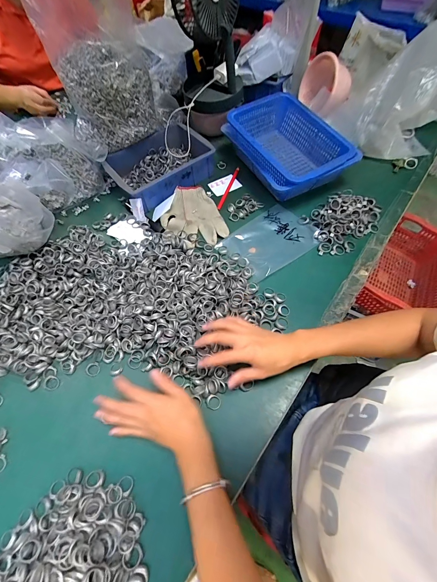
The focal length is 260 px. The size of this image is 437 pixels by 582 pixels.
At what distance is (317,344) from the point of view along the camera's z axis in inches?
15.70

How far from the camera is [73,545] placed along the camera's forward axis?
32.8 cm

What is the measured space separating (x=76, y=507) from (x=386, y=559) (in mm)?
371

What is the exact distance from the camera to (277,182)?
601 millimetres

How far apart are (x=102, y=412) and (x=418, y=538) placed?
0.369 m

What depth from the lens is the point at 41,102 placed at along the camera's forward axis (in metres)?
0.885

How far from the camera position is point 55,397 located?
0.447 m

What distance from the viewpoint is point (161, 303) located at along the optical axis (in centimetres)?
48.9

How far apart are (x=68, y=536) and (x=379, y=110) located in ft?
3.322

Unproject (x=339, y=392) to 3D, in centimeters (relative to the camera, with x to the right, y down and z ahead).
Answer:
(22.5, 19.0, 49.2)

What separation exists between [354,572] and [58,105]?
1342 mm

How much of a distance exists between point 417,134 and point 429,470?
0.872 meters

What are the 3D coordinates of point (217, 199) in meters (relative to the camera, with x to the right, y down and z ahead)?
(-0.003, -0.230, 0.662)

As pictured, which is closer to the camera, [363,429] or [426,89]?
[363,429]

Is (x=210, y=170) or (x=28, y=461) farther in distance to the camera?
(x=210, y=170)

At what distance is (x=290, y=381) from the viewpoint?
42.9 centimetres

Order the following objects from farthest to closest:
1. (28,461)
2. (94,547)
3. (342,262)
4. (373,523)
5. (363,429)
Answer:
(342,262), (28,461), (94,547), (363,429), (373,523)

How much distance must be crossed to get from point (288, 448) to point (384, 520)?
0.292 m

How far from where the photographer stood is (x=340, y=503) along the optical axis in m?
0.222

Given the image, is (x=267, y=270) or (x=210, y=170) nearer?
(x=267, y=270)

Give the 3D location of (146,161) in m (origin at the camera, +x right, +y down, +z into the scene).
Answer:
(-0.198, -0.358, 0.727)

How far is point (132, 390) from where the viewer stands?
1.246 feet

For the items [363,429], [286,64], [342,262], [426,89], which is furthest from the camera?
[286,64]
